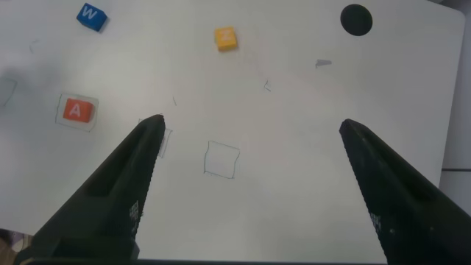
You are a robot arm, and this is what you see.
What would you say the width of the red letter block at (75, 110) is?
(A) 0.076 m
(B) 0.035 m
B
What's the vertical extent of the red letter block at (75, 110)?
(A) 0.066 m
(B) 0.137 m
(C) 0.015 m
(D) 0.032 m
C
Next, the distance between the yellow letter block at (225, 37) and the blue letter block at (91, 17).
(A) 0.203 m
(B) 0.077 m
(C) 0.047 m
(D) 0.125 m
A
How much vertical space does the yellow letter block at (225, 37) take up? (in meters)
0.017 m
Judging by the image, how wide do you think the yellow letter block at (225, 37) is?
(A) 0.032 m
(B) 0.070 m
A
